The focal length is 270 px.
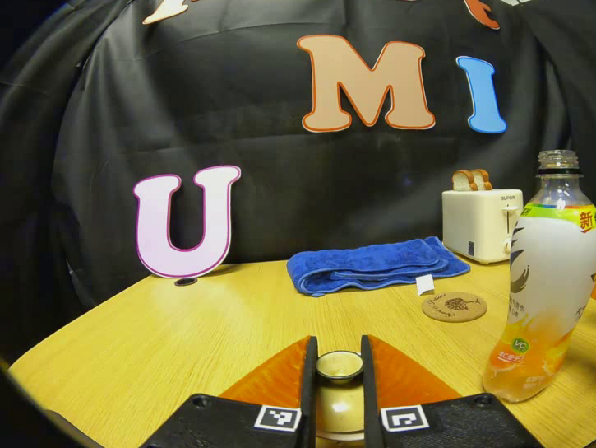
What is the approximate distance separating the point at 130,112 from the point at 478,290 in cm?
97.2

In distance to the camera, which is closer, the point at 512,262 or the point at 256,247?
the point at 512,262

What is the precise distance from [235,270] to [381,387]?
593 mm

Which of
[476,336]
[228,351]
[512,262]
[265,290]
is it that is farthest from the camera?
[265,290]

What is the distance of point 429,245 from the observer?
22.92 inches

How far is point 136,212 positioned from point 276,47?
64.4 cm

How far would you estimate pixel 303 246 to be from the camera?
2.241 ft

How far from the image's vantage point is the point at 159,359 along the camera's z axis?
244mm

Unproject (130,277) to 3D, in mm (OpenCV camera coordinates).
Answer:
(-490, 167, 636)

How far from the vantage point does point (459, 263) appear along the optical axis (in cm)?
45.9

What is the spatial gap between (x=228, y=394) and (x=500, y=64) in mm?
1110

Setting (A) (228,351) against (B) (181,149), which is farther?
(B) (181,149)

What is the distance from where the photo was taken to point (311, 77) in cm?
60.0

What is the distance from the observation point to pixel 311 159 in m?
0.64

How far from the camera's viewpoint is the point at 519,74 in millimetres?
535

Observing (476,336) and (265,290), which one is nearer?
(476,336)

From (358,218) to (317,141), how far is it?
24.9 cm

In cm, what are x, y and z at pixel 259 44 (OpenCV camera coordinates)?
(-13.4, -57.0, 58.1)

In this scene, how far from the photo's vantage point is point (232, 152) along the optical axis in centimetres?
64.3

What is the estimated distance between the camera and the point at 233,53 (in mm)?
586

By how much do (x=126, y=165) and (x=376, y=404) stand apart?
2.660 feet

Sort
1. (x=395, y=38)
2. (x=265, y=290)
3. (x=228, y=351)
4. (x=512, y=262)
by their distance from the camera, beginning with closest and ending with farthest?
1. (x=512, y=262)
2. (x=228, y=351)
3. (x=265, y=290)
4. (x=395, y=38)

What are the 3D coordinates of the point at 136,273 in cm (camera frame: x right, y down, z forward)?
(-46.9, 15.3, 64.1)
